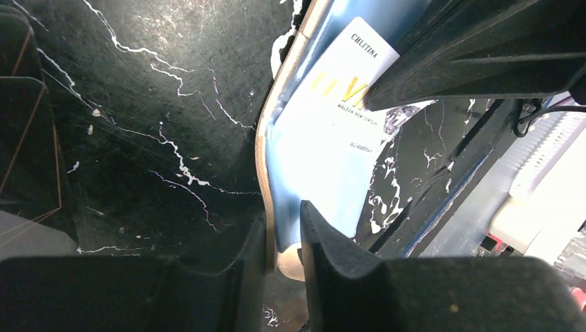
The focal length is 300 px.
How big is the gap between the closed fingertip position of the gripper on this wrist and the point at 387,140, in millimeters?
85

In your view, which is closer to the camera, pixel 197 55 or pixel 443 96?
pixel 197 55

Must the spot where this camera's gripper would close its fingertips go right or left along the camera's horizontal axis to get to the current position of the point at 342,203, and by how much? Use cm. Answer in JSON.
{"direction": "right", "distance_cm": 3.6}

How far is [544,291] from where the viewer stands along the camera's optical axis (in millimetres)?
31

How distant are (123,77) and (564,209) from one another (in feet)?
2.533

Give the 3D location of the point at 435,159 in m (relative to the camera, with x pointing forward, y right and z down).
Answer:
(0.271, 0.134, -0.009)

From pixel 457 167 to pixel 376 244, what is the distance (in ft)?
0.432

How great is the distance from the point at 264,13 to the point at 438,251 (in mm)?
458

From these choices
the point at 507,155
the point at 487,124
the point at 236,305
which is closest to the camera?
the point at 236,305

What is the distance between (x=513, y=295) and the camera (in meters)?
0.031

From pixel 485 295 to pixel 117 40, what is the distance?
97 millimetres

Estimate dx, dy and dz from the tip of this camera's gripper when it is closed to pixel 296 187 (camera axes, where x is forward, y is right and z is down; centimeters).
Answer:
(0.2, 0.7, -0.8)

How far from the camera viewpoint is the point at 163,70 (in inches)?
3.63

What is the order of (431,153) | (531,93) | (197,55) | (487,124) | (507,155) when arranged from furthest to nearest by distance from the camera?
(507,155) > (487,124) > (431,153) > (531,93) > (197,55)

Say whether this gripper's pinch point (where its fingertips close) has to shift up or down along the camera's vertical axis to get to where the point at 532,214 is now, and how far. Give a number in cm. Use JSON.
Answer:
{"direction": "down", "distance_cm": 7.3}

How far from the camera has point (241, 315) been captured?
0.082 metres

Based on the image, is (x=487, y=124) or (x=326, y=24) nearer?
(x=326, y=24)

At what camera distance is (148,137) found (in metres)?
0.099

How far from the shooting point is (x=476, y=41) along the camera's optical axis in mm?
111

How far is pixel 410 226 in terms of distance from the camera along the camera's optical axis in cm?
32.1

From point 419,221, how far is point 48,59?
1.133 ft

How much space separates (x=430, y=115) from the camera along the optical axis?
222 mm

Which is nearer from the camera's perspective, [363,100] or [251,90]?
[251,90]

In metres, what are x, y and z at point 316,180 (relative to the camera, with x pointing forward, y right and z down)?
(0.161, 0.016, 0.006)

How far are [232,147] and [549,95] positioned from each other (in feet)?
0.443

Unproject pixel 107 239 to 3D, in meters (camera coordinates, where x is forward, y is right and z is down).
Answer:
(0.107, -0.065, 0.026)

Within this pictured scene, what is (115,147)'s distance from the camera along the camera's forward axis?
3.70 inches
